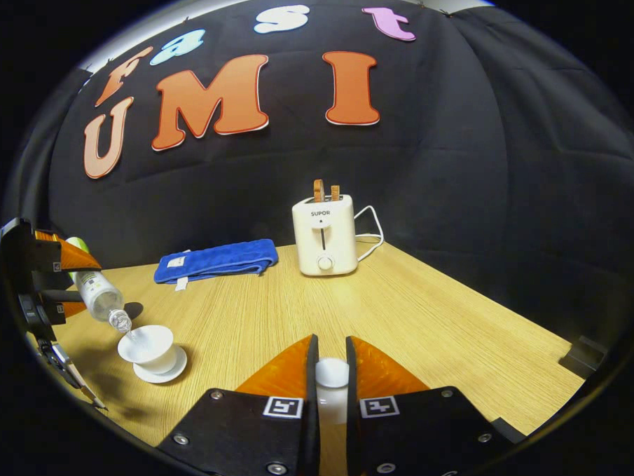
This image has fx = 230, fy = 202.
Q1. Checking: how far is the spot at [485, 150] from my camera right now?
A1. 55.8 centimetres

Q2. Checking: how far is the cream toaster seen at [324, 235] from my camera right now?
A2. 46.3 centimetres

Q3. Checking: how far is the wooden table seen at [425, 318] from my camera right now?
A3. 28.1 centimetres

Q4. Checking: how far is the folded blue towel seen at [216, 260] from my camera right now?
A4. 59.6 centimetres

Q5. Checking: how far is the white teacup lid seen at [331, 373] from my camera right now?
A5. 9.7 centimetres

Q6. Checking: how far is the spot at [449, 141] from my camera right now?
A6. 61.9 centimetres

